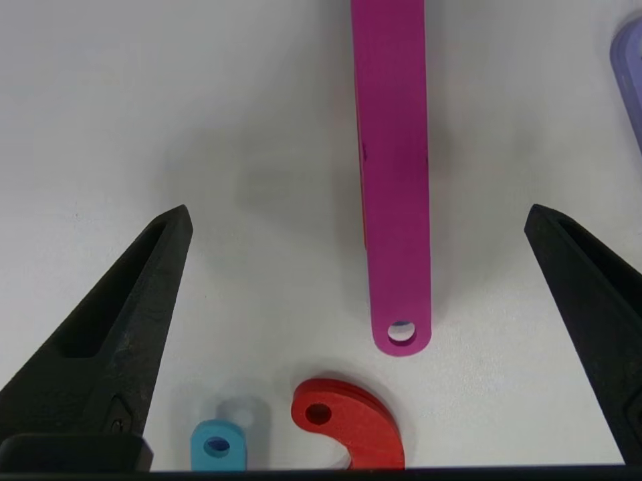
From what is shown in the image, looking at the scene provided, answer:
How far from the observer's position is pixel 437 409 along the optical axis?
16.6 cm

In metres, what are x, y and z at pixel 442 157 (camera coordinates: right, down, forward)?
(0.039, -0.027, 0.139)

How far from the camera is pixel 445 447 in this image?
171 mm

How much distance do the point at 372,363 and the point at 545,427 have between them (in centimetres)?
7.4

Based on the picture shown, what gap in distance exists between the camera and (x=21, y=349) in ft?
0.54

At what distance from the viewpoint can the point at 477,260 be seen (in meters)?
0.15

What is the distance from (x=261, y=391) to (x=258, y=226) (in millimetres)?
65

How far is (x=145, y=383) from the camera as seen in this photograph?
90mm

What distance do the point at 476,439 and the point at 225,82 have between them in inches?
6.37

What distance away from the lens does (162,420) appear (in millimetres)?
172

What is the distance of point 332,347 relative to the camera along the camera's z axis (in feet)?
0.52

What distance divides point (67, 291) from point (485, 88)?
16.0 centimetres

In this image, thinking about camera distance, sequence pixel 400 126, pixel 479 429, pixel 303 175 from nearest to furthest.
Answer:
pixel 400 126 → pixel 303 175 → pixel 479 429

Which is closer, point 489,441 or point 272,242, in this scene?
point 272,242

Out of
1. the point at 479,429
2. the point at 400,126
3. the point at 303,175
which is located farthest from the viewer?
the point at 479,429

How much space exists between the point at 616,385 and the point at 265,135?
0.373ft

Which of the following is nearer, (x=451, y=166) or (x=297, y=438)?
(x=451, y=166)

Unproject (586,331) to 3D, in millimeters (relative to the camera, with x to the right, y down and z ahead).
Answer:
(59, 20, 94)

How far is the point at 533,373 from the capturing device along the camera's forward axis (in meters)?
0.16

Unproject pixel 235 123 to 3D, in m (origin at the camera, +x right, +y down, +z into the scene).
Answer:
(-0.028, -0.038, 0.139)

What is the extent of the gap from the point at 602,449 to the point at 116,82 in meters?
0.23

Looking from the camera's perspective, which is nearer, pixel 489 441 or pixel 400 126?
pixel 400 126

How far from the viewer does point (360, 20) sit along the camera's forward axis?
11.5 centimetres
